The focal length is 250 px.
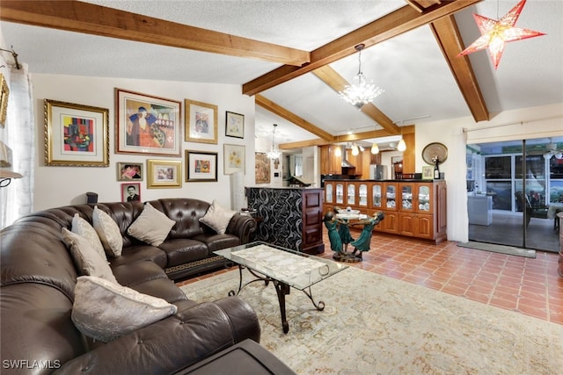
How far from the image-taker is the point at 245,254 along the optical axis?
2.67 meters

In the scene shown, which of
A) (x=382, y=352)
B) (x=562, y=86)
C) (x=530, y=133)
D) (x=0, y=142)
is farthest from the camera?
(x=530, y=133)

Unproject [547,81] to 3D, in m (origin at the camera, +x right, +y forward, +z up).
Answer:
(3.85, 3.61, 1.54)

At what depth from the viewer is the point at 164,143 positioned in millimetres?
3990

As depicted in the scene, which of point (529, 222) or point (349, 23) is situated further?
point (529, 222)

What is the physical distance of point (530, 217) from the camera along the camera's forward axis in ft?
15.3

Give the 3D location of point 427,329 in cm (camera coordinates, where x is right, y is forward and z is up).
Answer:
(124, 212, -121)

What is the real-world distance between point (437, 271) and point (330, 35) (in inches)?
138

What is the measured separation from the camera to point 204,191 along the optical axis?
176 inches

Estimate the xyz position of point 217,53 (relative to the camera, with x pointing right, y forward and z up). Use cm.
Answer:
(-77, 301, 162)

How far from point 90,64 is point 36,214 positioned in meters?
1.90

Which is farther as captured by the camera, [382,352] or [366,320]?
[366,320]

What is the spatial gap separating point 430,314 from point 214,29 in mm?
3685

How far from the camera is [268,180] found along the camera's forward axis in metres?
8.62

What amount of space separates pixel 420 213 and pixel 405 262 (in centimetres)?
162

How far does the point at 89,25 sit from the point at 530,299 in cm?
516

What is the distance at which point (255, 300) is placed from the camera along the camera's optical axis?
2.62m

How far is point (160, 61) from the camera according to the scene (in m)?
3.33

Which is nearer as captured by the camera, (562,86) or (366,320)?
(366,320)

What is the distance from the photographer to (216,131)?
460 cm

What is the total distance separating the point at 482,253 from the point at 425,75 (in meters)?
3.19

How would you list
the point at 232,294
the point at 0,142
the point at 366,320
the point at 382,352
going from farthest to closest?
the point at 232,294, the point at 366,320, the point at 382,352, the point at 0,142

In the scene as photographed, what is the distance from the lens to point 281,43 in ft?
10.8
